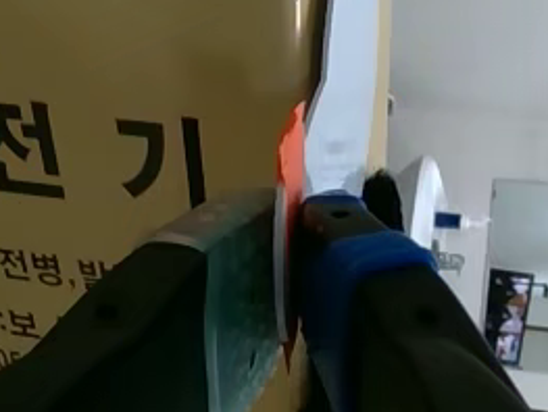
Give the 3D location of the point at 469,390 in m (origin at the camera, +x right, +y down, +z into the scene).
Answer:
(0.019, 0.018, 0.076)

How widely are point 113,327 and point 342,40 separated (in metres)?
0.080

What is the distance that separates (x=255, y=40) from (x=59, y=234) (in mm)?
61

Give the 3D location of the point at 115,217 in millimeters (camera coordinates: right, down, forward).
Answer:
(-30, 2, 160)

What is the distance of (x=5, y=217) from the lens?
169 mm

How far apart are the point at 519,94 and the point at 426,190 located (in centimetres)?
40.0

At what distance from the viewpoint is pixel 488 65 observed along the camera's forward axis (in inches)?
86.49

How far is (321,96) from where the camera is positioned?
0.141 metres

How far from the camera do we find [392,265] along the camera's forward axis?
10.2cm

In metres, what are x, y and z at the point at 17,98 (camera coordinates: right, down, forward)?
(-0.046, -0.019, 0.152)

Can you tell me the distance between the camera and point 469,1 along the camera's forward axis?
190.5 cm

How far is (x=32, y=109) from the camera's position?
15.3cm

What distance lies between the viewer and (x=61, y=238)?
0.548 feet

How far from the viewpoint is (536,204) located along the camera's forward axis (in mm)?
2599

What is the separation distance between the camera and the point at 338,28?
0.481 ft
